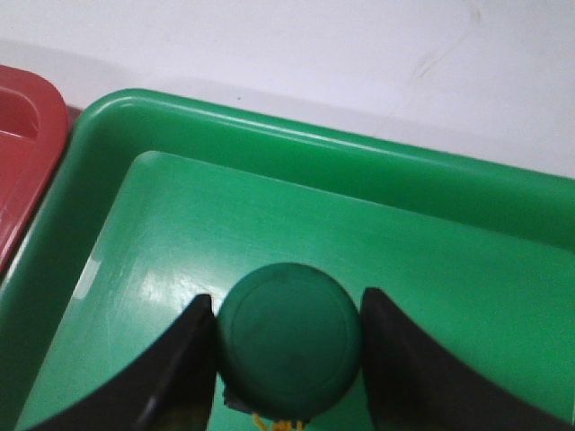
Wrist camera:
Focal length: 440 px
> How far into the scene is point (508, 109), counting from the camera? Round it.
The camera is 8 in from point (508, 109).
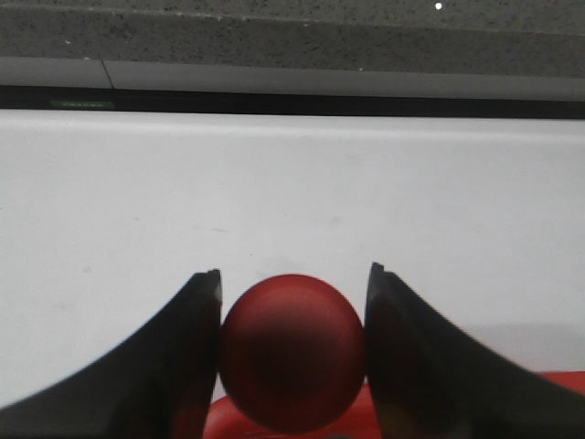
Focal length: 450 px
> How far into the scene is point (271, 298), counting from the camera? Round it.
The camera is 4 in from point (271, 298).
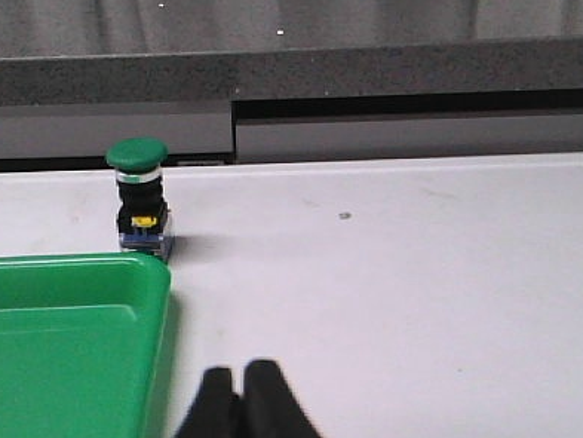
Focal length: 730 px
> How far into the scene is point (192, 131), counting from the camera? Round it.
The camera is 24 in from point (192, 131).
